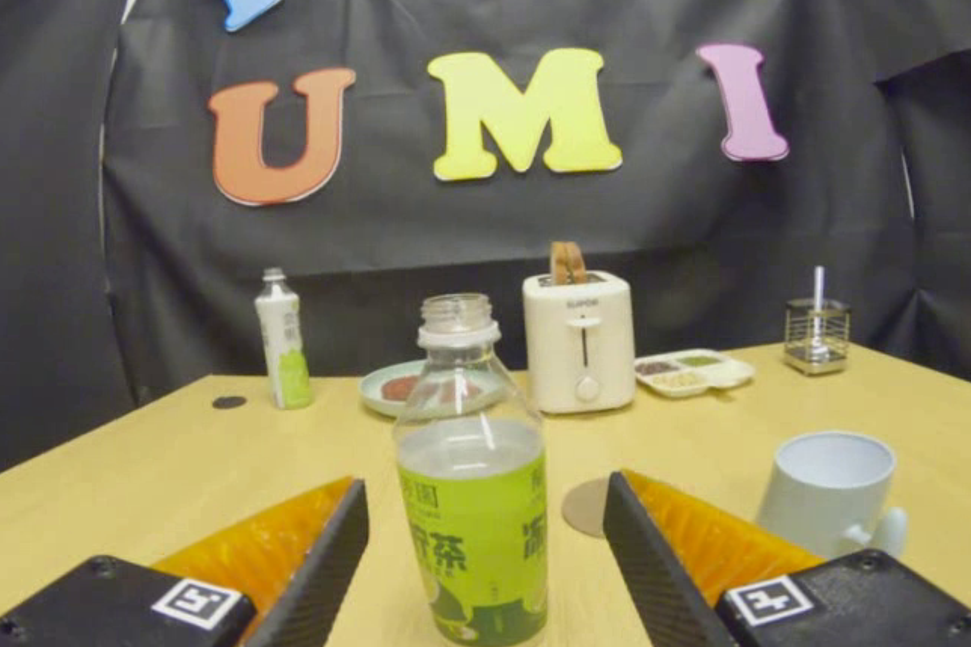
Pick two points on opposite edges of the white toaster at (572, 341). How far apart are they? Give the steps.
Physical size ≈ 11.4 cm
Edges: (529, 345), (632, 337)
Size in the image = √((632 − 529)² + (345 − 337)²) = 103 px
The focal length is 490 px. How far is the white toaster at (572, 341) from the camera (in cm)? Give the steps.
Distance = focal length × physical size ÷ size in the image = 490 × 11.4 ÷ 103 = 54.2 cm
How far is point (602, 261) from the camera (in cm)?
83.4
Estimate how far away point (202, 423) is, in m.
0.521
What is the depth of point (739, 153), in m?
0.827
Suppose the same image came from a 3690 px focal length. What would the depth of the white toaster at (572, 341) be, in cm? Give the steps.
Distance = focal length × physical size ÷ size in the image = 3690 × 11.4 ÷ 103 = 408.4 cm
